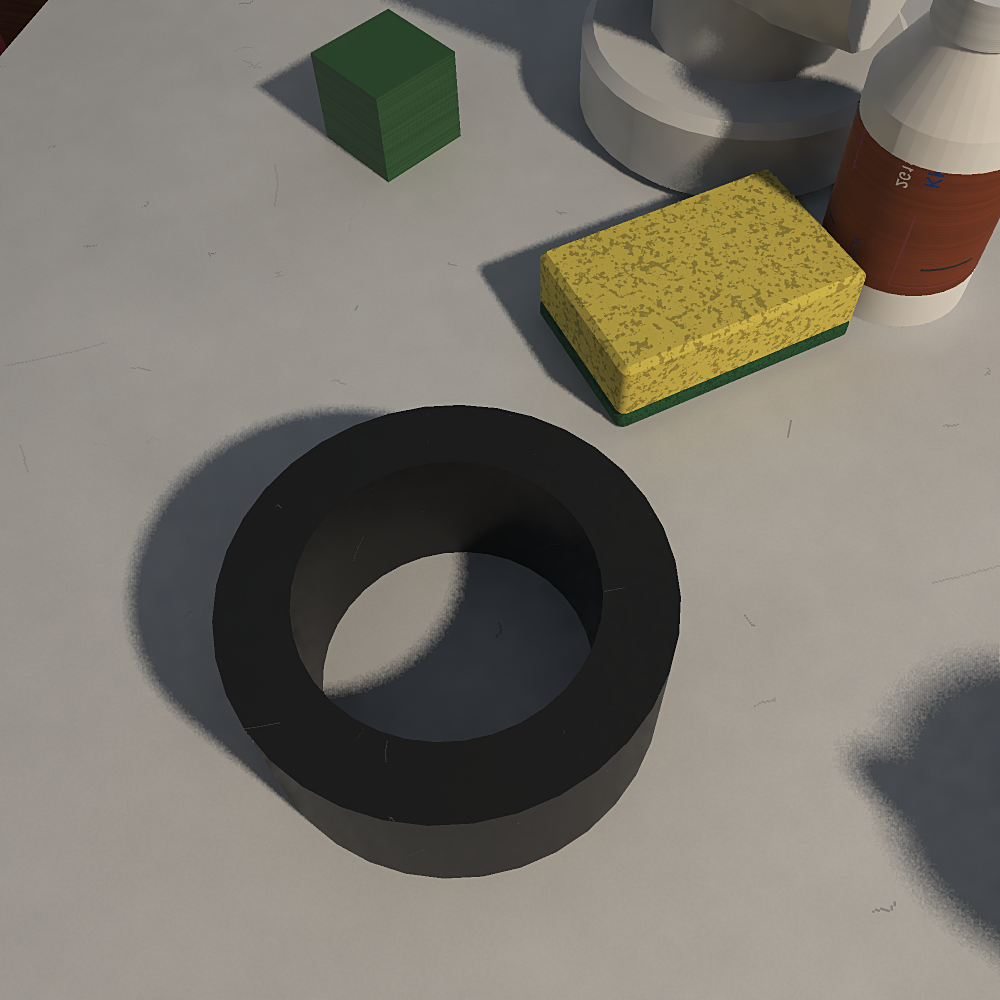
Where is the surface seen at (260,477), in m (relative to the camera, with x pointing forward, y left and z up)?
(0.338, 0.075, 0.007)

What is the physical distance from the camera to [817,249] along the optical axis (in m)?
0.344

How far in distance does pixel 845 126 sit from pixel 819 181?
0.023 metres

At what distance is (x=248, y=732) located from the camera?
243 mm

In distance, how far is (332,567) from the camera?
29.0 centimetres

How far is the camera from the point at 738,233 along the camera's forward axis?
0.349 m

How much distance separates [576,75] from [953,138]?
0.605ft

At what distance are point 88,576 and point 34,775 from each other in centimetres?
6.0

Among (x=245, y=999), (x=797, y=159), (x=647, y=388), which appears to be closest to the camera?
(x=245, y=999)

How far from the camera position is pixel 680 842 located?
27.4 centimetres

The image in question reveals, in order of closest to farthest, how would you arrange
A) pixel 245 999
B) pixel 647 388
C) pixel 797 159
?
pixel 245 999 < pixel 647 388 < pixel 797 159

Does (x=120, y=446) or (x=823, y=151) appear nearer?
(x=120, y=446)

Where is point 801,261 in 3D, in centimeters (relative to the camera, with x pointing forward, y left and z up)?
(34.1, -9.6, 7.6)

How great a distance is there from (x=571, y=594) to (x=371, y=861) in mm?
90

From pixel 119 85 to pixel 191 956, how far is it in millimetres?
347

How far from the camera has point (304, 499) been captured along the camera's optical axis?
0.276 m

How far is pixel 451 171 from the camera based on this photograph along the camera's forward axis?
0.411 m

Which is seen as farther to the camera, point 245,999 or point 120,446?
point 120,446

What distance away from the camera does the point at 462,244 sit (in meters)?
0.390

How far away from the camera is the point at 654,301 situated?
0.334 m

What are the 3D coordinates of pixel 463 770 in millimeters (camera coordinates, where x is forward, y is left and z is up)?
(237, 8, -60)

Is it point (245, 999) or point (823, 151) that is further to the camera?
point (823, 151)

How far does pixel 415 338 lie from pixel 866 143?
0.155 metres
